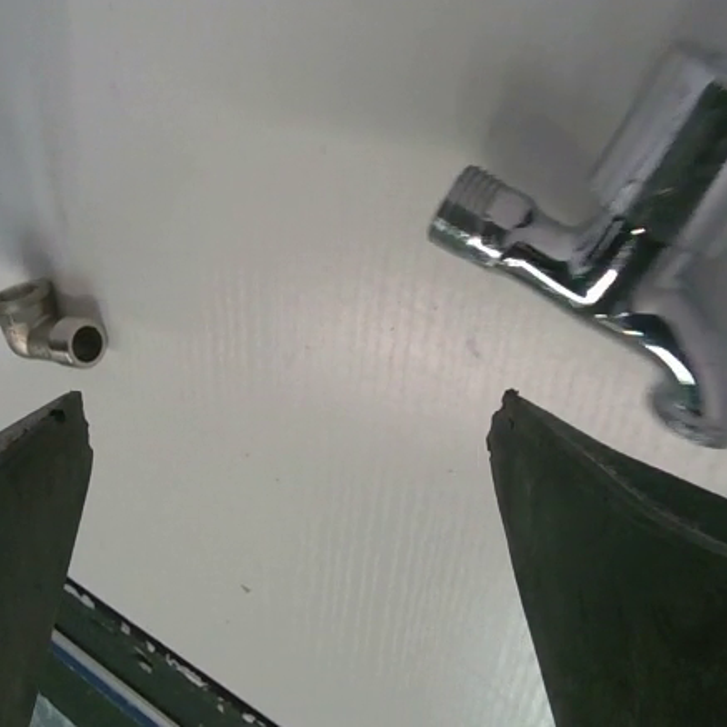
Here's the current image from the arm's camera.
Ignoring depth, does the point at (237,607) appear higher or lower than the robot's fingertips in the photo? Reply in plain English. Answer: The point at (237,607) is lower in the photo.
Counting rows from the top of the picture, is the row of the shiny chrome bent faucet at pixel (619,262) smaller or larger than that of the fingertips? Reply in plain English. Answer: The row number is smaller for the shiny chrome bent faucet at pixel (619,262).
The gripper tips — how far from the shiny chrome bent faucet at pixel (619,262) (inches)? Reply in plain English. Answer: That's about 2.8 inches.
